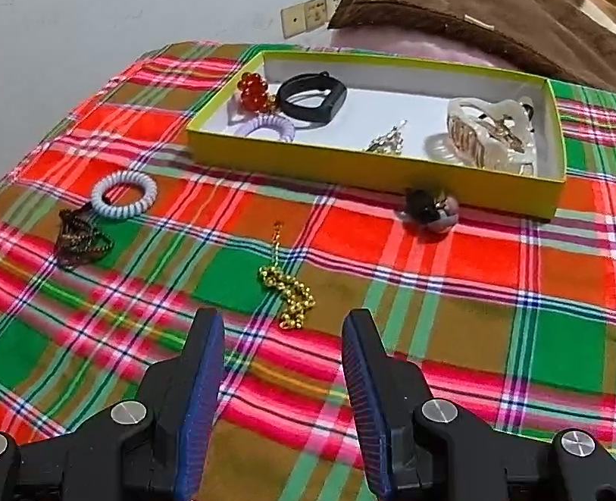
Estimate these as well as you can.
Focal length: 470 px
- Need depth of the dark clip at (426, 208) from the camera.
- 28.3 cm
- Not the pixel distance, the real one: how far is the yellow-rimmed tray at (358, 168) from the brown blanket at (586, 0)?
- 59.8 cm
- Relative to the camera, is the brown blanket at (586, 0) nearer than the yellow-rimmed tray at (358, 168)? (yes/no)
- No
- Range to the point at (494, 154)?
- 28.0 cm
